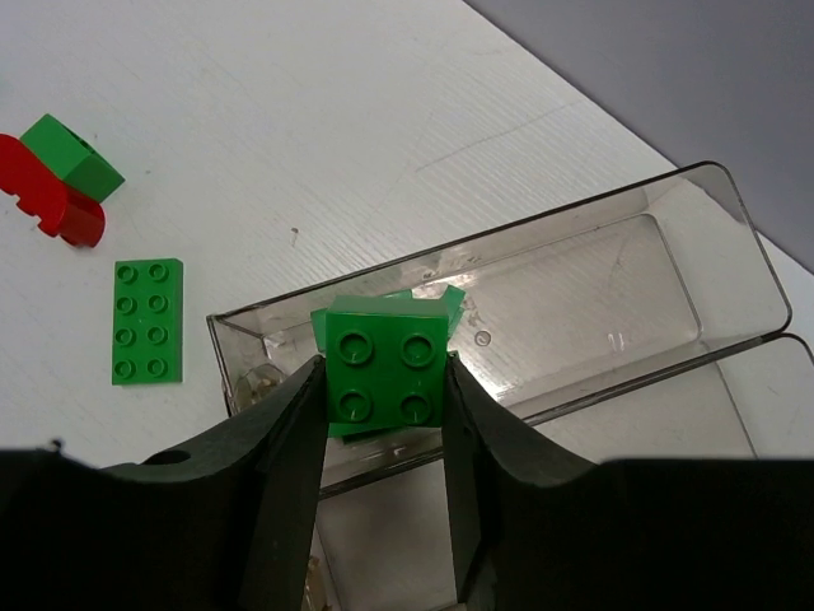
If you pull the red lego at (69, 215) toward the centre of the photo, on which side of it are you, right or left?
right
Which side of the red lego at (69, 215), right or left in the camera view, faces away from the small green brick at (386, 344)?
left
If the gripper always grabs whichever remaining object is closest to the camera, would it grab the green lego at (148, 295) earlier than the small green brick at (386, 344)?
no
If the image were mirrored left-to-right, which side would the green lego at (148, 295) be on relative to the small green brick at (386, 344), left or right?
right
